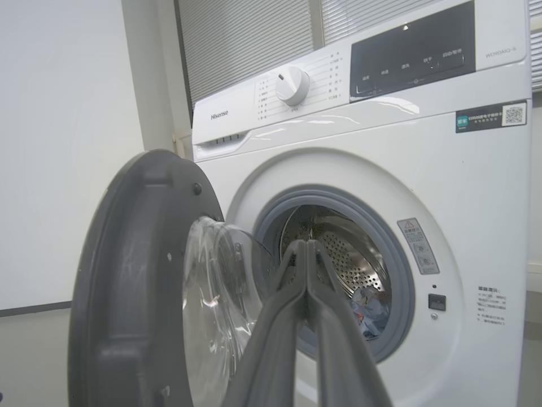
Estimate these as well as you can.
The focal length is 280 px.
1. Can you tell me which is farther away, the grey-blue seal seen at (397, 265) or the surface at (436, 103)?
The grey-blue seal seen at (397, 265)
2. Can you tell me which is farther away, the surface at (483, 320) or the surface at (103, 154)?
The surface at (103, 154)
3. Can you tell me which is farther away, the surface at (54, 192) or the surface at (380, 358)?
The surface at (54, 192)
4. Can you tell me which is farther away, the surface at (360, 125) or the surface at (25, 40)?
The surface at (25, 40)
5. How far off is the surface at (380, 358) from the grey-blue seal seen at (397, 265)? Roughly is fine. Spell it out.
One hundred sixty-one millimetres
6. how far away is the surface at (25, 40) from the surface at (436, 103)
Roughly is fine. Spell it out.
One thousand eight hundred thirty-three millimetres
